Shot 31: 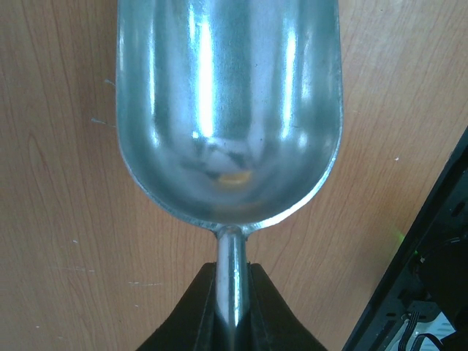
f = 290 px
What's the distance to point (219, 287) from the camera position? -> 6.9 cm
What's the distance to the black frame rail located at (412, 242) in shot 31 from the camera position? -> 26.9 cm
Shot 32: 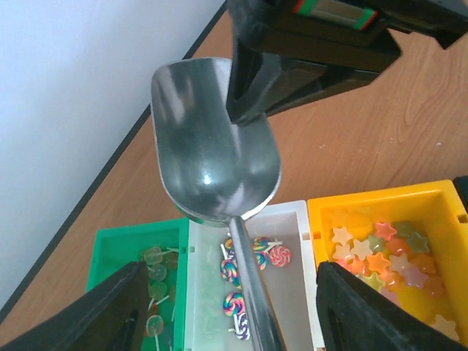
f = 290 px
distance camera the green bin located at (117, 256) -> 35.0 cm
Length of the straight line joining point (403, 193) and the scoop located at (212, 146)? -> 17.6 cm
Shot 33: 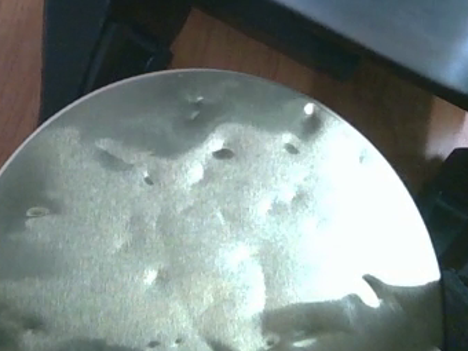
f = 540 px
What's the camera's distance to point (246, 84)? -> 9.3 cm
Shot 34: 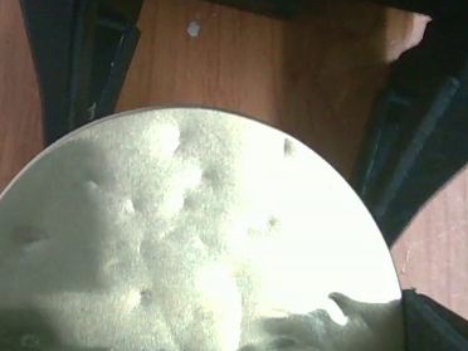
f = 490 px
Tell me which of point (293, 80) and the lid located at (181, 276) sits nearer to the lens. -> the lid located at (181, 276)
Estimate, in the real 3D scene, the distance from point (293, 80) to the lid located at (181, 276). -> 9.5 cm
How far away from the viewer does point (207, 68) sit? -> 16.5 cm
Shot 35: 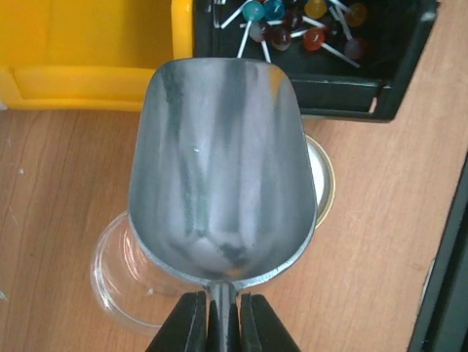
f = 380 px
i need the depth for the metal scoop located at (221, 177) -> 11.5 cm
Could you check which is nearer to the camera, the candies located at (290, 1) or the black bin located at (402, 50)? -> the black bin
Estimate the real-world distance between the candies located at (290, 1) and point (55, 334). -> 30.8 cm
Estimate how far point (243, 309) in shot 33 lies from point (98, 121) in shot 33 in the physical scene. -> 3.9 cm
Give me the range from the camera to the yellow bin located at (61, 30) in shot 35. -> 27.8 cm
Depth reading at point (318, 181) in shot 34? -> 9.4 cm
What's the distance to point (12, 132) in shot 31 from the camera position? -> 21.7 cm
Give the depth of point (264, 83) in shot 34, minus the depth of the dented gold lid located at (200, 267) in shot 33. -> 7.5 cm
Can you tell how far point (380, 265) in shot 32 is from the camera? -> 28.8 cm
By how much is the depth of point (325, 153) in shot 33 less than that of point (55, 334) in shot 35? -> 20.6 cm
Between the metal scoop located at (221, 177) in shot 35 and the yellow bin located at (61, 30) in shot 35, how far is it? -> 23.2 cm
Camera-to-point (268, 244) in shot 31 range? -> 26.9 cm
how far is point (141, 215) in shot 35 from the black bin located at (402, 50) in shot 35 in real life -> 17.2 cm
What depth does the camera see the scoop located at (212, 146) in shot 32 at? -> 17.8 cm
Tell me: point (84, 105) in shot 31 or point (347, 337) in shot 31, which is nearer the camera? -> point (84, 105) in shot 31
